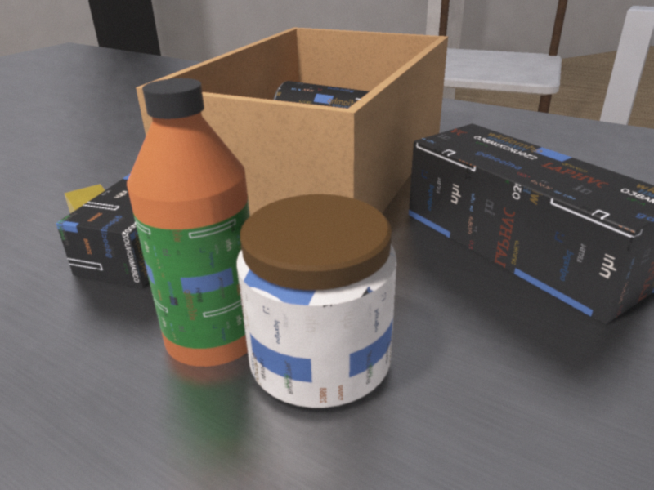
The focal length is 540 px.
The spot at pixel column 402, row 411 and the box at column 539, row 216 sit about 6.9 inches from each other.
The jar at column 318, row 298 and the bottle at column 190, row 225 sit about 3.2 inches from each other.
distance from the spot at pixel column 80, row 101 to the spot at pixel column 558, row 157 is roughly 28.5 inches
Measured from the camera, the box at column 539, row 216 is 15.1 inches away.
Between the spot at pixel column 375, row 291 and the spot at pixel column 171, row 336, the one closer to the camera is the spot at pixel column 375, row 291.
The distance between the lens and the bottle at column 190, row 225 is 11.4 inches.
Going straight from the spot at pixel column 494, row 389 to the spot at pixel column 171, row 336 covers 7.9 inches.
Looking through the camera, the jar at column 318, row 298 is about 10.5 inches away.
